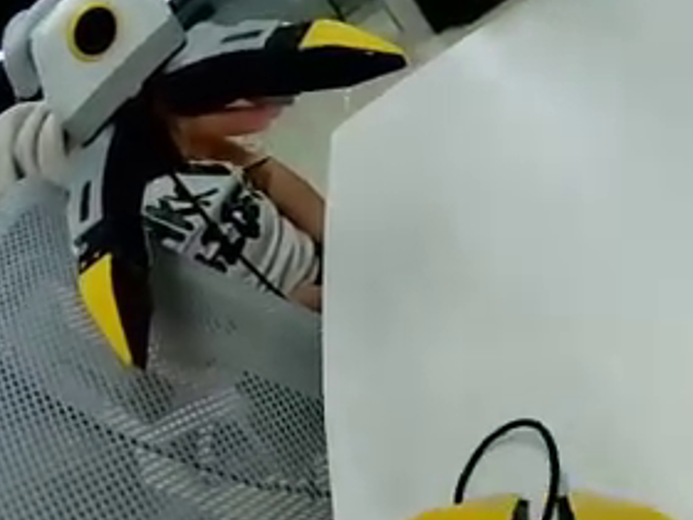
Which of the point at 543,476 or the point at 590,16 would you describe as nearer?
the point at 543,476

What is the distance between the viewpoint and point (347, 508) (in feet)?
0.581

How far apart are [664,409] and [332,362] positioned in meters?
0.156

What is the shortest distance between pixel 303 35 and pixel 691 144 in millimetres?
171

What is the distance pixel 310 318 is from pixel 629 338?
189 mm

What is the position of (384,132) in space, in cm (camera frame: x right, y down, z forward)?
(2.8, -10.3, 41.7)

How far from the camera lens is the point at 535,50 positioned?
34.0 centimetres

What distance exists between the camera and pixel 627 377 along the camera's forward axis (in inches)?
5.15

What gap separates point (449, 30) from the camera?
3.541m

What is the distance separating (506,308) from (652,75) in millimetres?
151

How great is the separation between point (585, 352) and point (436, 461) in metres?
0.061

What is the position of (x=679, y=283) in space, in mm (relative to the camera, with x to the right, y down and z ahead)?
(101, 8, 137)

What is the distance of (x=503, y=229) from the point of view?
221 mm

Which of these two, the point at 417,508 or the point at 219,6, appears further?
the point at 219,6

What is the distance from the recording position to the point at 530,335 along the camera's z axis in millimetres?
169

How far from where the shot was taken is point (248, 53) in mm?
226

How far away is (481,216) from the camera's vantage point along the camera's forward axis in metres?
0.239

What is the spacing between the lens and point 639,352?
0.133m

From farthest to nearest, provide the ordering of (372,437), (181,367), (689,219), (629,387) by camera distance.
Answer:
(181,367) → (372,437) → (689,219) → (629,387)

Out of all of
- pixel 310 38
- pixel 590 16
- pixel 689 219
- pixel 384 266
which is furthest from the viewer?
pixel 590 16

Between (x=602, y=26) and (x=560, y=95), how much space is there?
0.089 m

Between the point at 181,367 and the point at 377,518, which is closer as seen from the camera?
the point at 377,518

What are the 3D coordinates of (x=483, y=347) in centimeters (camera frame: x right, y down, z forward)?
(4.8, 3.2, 18.2)
